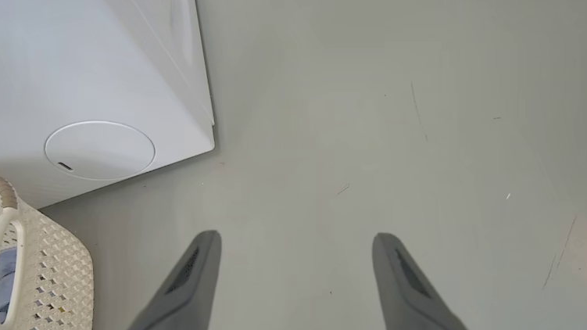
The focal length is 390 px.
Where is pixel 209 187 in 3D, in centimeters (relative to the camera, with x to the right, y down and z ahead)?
(-9.1, 2.4, 41.6)

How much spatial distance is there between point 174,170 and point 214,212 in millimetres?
77

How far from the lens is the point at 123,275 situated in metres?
0.40

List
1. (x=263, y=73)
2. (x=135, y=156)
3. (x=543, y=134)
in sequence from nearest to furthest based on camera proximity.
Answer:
(x=543, y=134)
(x=135, y=156)
(x=263, y=73)

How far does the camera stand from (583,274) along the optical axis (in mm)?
292

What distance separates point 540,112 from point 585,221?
105 mm

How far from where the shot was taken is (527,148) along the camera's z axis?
0.34 m

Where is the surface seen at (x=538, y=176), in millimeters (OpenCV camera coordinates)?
(209, 10, 331)

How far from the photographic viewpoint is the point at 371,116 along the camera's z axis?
0.40 meters

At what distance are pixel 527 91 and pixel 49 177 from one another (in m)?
0.48

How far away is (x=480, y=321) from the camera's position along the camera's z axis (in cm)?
29.7

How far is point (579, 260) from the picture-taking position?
0.30 meters

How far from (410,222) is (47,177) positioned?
1.194 ft

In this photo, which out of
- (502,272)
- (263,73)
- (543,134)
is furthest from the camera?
(263,73)

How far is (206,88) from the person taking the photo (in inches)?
17.40

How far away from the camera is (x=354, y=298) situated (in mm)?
327

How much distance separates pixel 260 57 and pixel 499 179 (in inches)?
11.67

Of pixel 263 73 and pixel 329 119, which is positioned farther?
pixel 263 73

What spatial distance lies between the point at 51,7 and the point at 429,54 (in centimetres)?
34.4

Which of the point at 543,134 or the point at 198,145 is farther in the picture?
the point at 198,145

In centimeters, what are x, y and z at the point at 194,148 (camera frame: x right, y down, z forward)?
(-10.5, -1.8, 40.6)

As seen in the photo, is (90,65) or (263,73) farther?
(263,73)

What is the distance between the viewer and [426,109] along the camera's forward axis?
0.39m
